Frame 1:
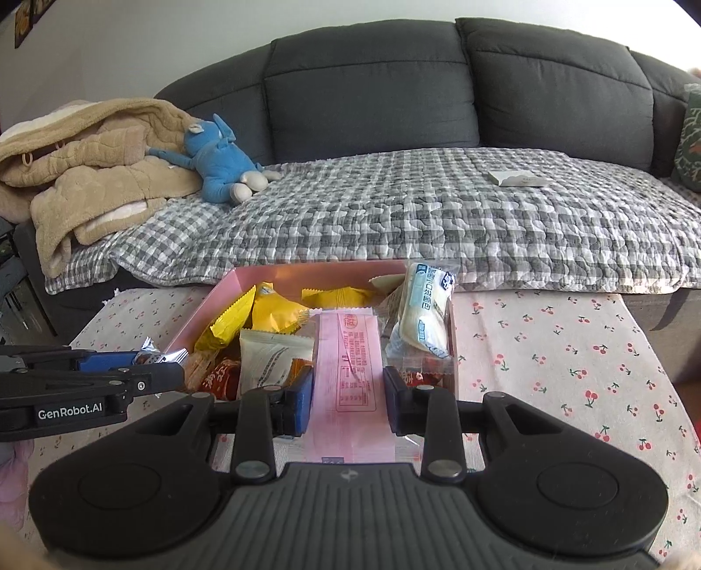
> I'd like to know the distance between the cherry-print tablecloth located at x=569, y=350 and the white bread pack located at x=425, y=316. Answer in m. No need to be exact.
About 0.16m.
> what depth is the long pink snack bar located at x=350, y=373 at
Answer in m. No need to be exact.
About 0.13m.
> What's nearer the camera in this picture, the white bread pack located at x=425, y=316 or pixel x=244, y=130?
The white bread pack located at x=425, y=316.
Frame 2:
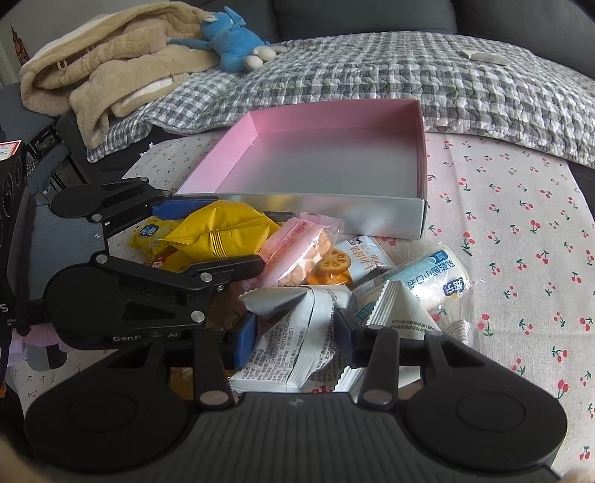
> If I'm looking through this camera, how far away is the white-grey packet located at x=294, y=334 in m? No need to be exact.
0.13m, roughly.
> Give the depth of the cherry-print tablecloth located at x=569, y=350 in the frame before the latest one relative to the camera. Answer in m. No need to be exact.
Roughly 0.25m.
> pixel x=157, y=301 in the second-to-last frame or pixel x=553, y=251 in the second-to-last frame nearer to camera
It's pixel x=553, y=251 in the second-to-last frame.
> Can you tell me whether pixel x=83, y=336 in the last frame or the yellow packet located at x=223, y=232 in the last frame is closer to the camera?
Pixel x=83, y=336 in the last frame is in front.
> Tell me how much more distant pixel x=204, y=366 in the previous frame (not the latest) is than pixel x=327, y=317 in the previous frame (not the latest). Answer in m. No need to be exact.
Depth difference is 0.10m.
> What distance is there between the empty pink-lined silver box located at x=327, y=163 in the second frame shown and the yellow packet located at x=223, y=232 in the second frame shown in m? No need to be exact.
0.18m
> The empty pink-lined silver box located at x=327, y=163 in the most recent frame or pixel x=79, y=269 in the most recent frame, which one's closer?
Looks like pixel x=79, y=269 in the most recent frame.
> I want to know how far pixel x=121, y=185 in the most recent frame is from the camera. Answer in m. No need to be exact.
Looks like 0.18m.
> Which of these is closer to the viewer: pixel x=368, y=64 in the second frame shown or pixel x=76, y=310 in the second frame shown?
It looks like pixel x=76, y=310 in the second frame shown is nearer.
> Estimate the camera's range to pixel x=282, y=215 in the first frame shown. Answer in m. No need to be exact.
Around 0.46m.
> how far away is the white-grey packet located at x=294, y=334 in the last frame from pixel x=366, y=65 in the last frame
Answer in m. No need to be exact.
I get 0.41m.
